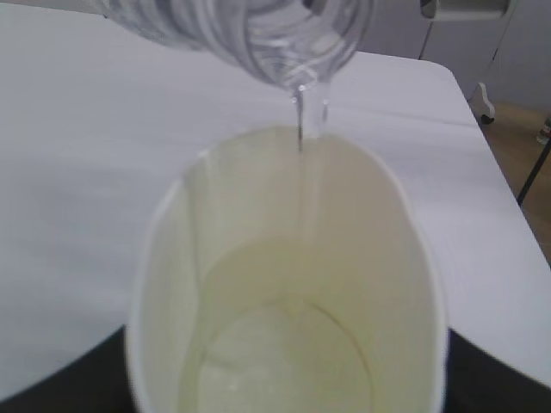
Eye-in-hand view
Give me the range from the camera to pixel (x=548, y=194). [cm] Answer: Approximately 152.4 centimetres.
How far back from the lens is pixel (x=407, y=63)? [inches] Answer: Approximately 20.0 inches.
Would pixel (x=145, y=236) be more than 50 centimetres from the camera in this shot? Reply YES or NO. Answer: NO.
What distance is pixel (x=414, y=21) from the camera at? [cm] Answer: Approximately 166.2 centimetres.
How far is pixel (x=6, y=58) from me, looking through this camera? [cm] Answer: Approximately 41.1 centimetres.
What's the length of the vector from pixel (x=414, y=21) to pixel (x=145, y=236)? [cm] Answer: Approximately 169.2 centimetres.
